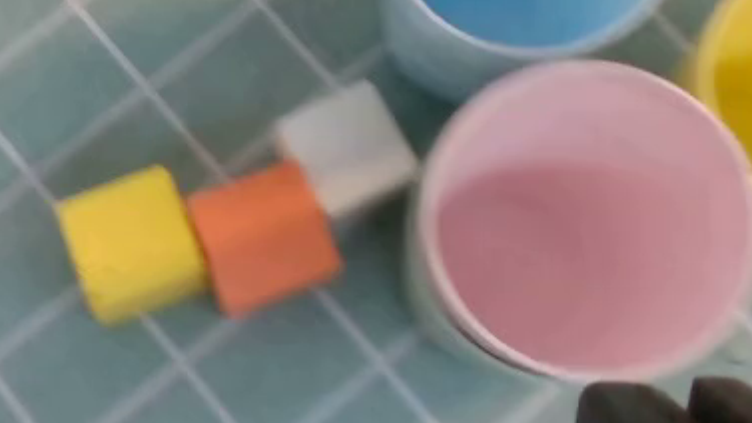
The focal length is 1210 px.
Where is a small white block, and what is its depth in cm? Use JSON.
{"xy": [344, 136], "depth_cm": 37.5}
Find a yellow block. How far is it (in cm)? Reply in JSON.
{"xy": [126, 230], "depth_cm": 36.1}
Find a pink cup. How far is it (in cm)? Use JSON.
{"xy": [587, 232], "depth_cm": 36.7}
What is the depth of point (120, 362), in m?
0.39
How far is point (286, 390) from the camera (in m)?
0.38
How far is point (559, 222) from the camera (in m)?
0.38
